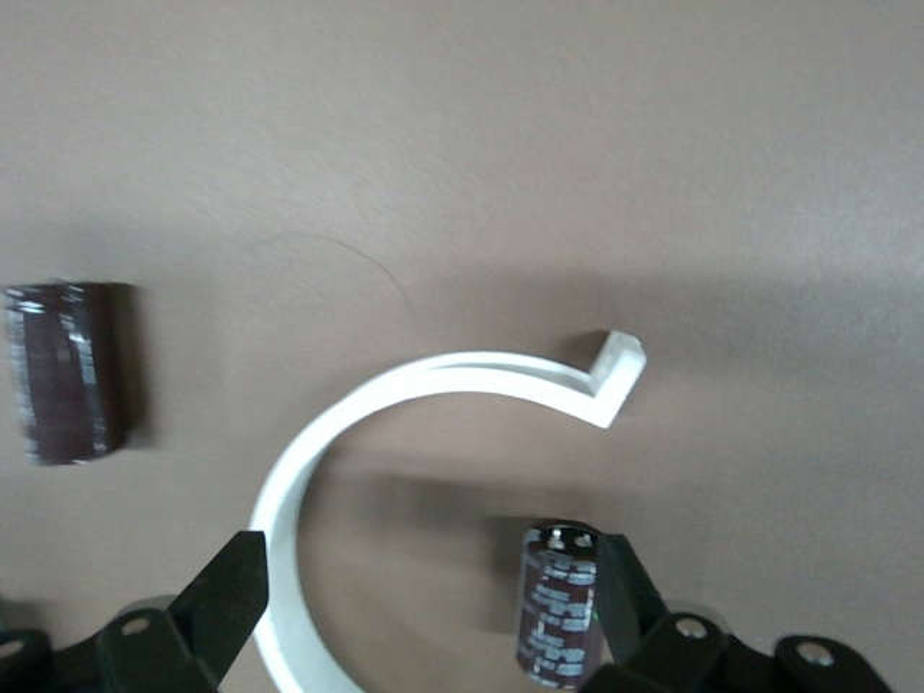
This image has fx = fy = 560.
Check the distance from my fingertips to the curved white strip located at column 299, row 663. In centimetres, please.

Around 8.2 centimetres

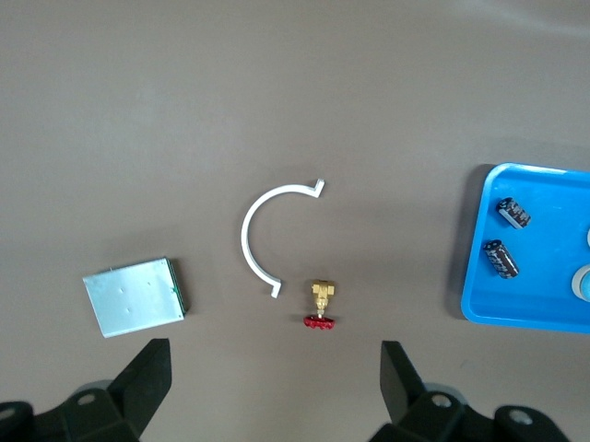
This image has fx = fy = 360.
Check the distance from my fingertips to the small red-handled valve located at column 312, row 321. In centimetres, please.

Around 41.3 centimetres

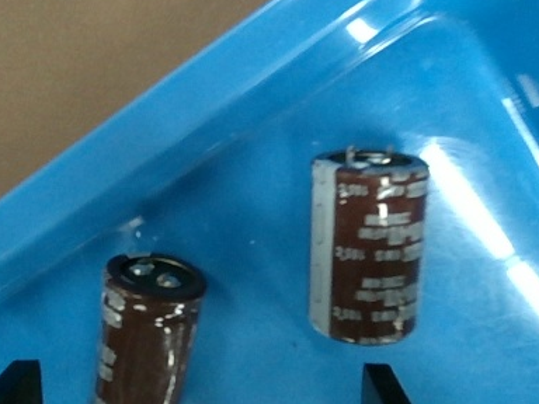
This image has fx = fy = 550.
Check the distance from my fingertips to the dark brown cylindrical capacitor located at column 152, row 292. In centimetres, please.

Around 3.9 centimetres

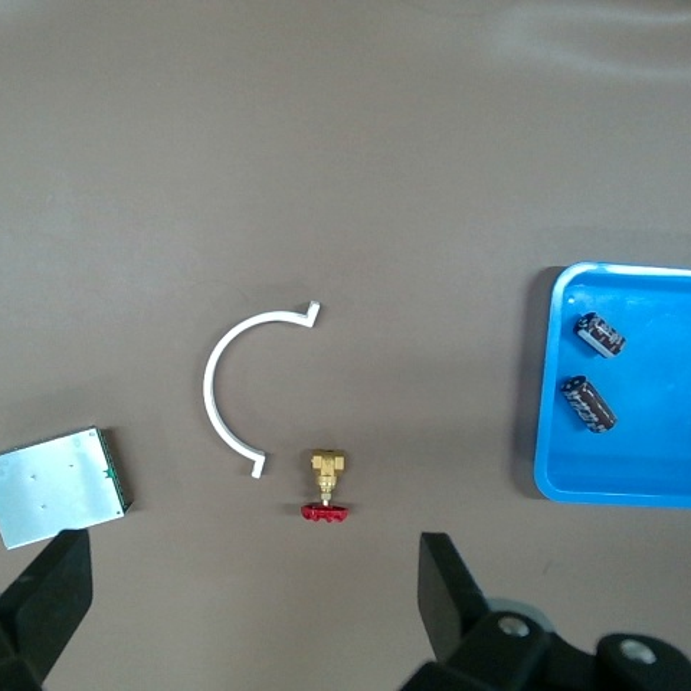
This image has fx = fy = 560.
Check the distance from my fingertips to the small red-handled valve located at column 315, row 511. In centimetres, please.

Around 44.6 centimetres

